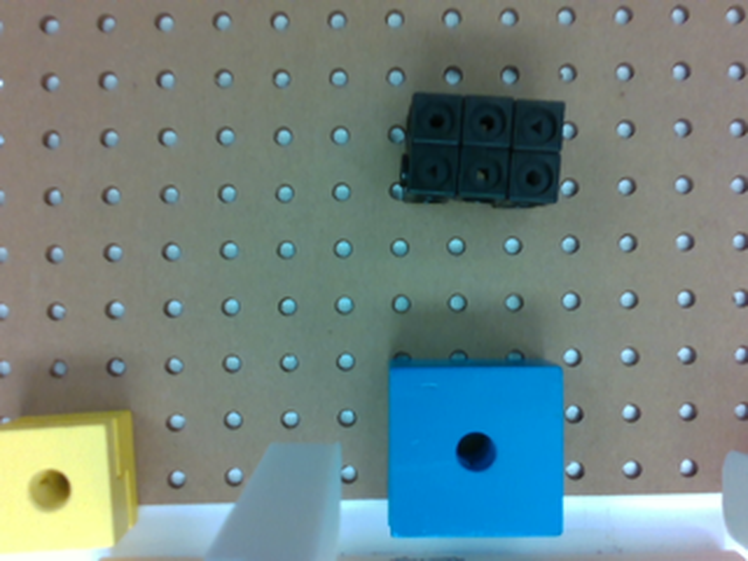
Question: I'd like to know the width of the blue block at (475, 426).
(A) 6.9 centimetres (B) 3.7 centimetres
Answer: (A) 6.9 centimetres

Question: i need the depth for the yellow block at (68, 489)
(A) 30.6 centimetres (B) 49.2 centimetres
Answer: (A) 30.6 centimetres

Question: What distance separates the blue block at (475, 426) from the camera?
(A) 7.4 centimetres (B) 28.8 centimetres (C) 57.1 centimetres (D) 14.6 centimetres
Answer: (B) 28.8 centimetres

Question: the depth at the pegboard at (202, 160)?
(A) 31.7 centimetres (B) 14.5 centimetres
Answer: (A) 31.7 centimetres

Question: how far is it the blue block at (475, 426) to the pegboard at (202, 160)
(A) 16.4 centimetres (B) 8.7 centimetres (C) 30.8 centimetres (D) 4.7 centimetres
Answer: (A) 16.4 centimetres

